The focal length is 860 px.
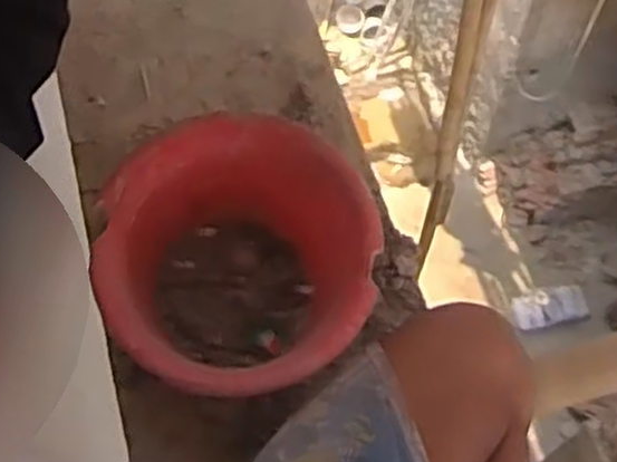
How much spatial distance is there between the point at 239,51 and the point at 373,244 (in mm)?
419

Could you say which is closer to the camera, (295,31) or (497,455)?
(497,455)

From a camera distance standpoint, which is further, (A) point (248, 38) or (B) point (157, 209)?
(A) point (248, 38)

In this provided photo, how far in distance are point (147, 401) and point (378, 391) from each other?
0.867 feet

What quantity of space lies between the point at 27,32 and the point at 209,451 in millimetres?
615

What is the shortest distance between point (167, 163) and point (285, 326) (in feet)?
0.694

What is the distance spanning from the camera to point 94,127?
104.1 centimetres

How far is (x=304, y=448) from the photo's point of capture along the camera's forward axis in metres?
0.721

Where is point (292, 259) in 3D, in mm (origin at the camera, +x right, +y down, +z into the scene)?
(-17, 31, 947)

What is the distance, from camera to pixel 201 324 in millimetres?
895

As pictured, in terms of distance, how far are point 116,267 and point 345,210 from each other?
8.34 inches

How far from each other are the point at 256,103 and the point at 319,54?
0.128 m

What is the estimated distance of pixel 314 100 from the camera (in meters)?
1.063

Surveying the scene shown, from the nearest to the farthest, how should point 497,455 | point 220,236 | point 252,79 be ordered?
point 497,455
point 220,236
point 252,79

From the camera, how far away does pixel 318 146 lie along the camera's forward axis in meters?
0.790

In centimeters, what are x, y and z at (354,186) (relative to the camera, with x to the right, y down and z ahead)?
(4.1, -4.0, 77.5)

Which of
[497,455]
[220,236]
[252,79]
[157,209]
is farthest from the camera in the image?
[252,79]

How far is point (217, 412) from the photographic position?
88.7 centimetres

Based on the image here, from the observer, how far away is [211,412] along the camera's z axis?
2.911ft

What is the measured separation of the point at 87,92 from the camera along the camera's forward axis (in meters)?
1.053

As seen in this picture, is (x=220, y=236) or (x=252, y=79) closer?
(x=220, y=236)

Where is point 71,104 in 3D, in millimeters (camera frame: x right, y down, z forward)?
(-293, -157, 1045)

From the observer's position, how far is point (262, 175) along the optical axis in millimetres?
830
